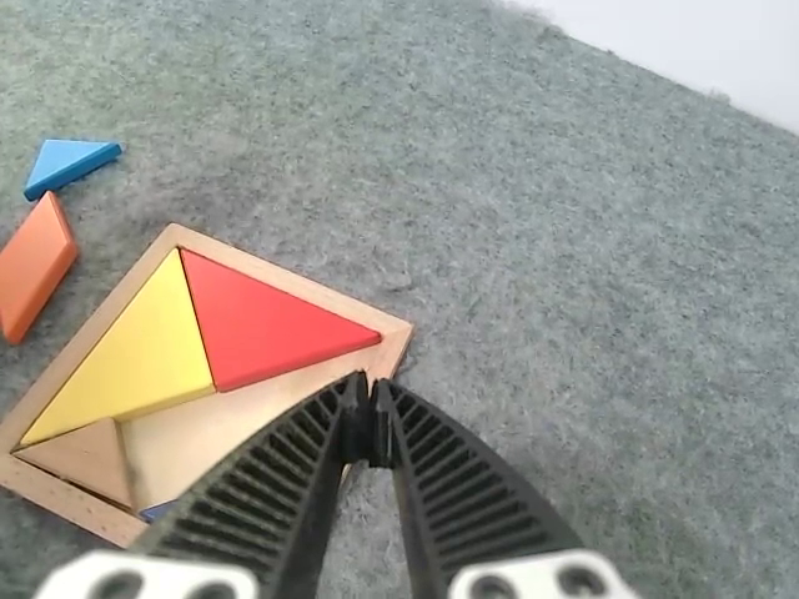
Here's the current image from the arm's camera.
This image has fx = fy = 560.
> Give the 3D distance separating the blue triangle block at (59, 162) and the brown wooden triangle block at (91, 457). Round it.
6 in
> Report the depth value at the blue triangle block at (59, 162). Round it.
10 in
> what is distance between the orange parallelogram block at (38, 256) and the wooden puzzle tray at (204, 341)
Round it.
3 in
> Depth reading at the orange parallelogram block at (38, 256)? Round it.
9 in
